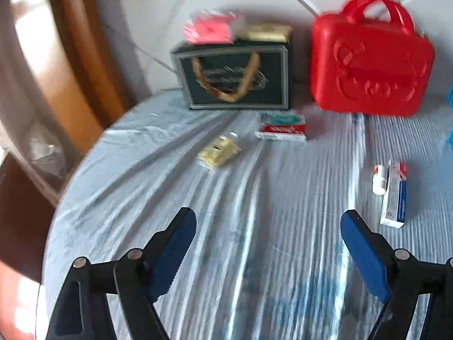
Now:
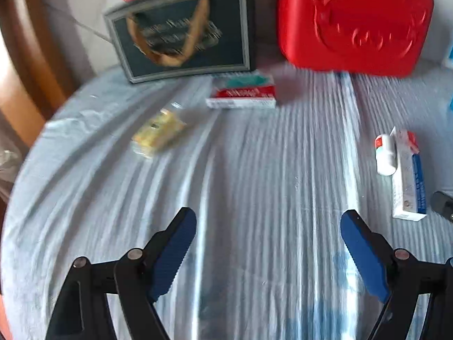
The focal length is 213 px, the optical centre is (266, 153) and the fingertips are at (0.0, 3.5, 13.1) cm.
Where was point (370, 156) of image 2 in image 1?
[369, 180]
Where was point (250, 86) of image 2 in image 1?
[288, 124]
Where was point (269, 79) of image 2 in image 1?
[301, 119]
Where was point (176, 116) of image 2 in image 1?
[233, 142]
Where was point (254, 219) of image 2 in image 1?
[285, 216]
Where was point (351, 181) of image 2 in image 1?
[352, 196]
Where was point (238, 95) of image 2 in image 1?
[279, 131]
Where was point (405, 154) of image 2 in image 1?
[395, 180]
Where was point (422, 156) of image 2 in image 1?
[409, 182]
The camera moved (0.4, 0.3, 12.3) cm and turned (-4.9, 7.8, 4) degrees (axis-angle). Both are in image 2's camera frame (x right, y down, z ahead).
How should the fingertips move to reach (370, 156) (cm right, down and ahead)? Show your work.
In image 1: (369, 180)
Lens distortion: too large to triangulate
Estimated depth ~ 25.1 cm
Right of the camera ~ 13.4 cm
Down from the camera ~ 0.4 cm
From the fingertips = (right, down, depth) - fingertips = (13.4, 0.4, 25.1) - (0.0, 3.5, 13.1) = (13.4, -3.1, 12.0) cm
Between the fingers? no
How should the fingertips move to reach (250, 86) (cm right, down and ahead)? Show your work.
In image 1: (288, 124)
Lens distortion: too large to triangulate
Estimated depth ~ 31.5 cm
Right of the camera ~ -2.5 cm
Down from the camera ~ -10.3 cm
From the fingertips = (right, down, depth) - fingertips = (-2.5, -10.3, 31.5) - (0.0, 3.5, 13.1) = (-2.5, -13.8, 18.4) cm
Between the fingers? no
